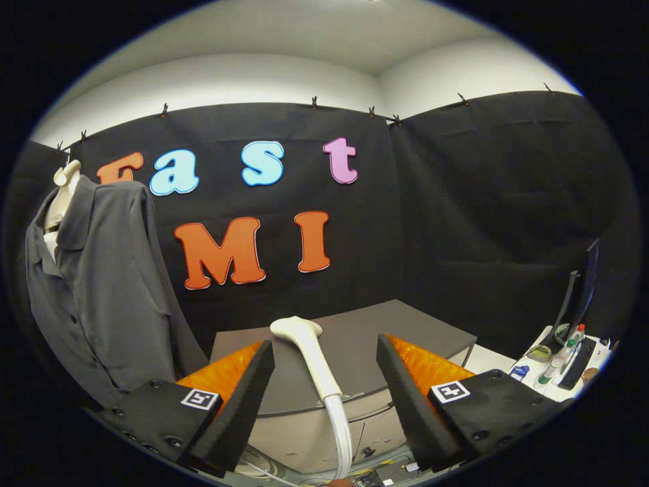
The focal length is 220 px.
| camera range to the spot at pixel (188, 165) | 0.86 m |
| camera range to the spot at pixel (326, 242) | 1.18 m |
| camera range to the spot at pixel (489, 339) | 0.86 m |
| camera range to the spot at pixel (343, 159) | 1.23 m |
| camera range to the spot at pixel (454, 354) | 0.31 m |
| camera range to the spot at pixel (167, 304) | 0.28 m |
